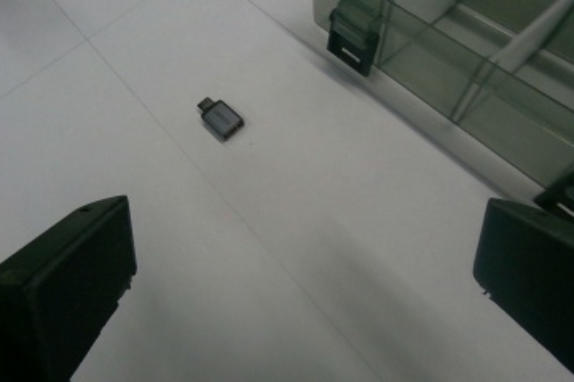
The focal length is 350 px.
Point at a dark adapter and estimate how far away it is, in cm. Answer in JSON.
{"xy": [222, 120], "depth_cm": 17.5}
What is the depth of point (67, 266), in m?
0.064
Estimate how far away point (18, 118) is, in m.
0.205
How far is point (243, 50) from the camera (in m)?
0.200
